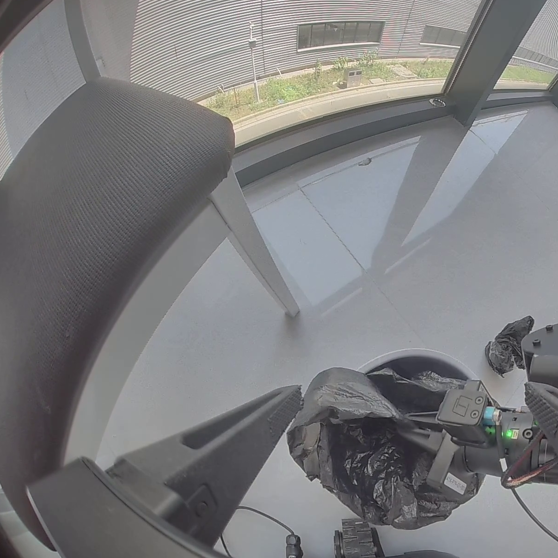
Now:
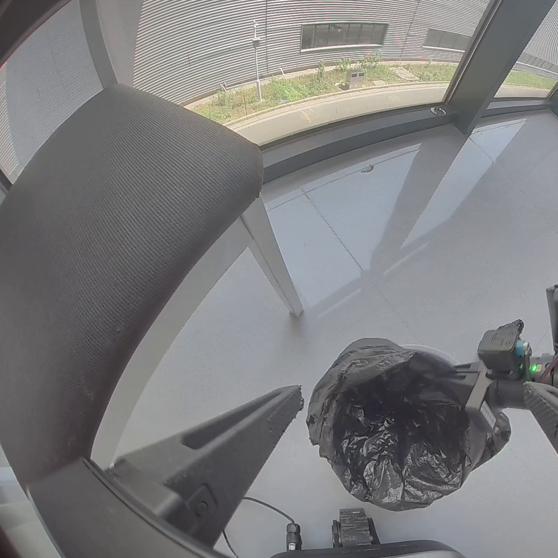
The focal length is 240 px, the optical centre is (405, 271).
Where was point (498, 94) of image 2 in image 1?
[497, 85]
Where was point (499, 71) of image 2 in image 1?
[497, 63]
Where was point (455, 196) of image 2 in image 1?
[457, 189]
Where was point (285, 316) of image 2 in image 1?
[280, 317]
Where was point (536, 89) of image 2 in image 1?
[534, 84]
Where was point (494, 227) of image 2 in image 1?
[499, 221]
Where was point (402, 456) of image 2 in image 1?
[410, 470]
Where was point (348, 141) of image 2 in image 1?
[345, 134]
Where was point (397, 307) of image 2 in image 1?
[400, 306]
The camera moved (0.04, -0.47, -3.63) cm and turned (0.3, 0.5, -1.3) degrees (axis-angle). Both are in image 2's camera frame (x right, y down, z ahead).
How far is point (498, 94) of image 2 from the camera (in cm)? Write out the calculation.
In image 1: (497, 85)
Lens distortion: too large to triangulate
Estimated depth ≈ 120.3 cm
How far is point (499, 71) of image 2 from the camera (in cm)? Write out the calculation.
In image 1: (497, 63)
Lens distortion: too large to triangulate
Estimated depth ≈ 72.1 cm
